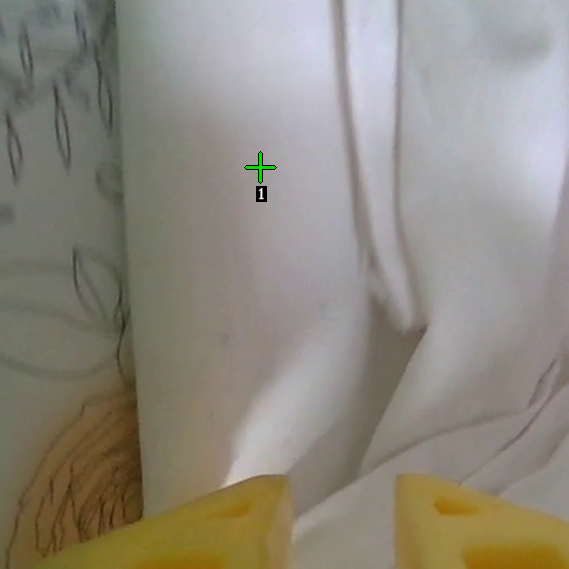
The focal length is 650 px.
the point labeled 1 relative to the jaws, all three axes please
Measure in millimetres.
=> 14 left, 40 up, 35 forward
